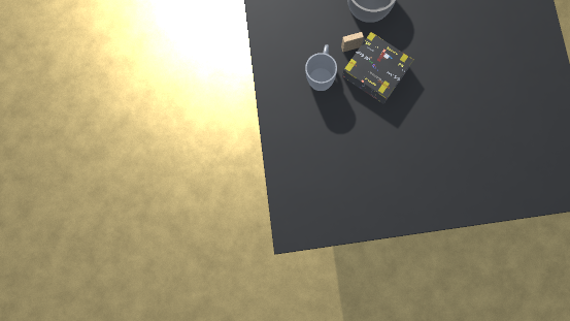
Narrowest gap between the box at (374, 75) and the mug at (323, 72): 1.8 centimeters
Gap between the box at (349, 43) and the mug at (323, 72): 3.6 centimeters
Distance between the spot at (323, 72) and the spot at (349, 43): 9.3 centimeters
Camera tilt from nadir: 9 deg
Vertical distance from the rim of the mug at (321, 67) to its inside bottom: 7.6 centimeters
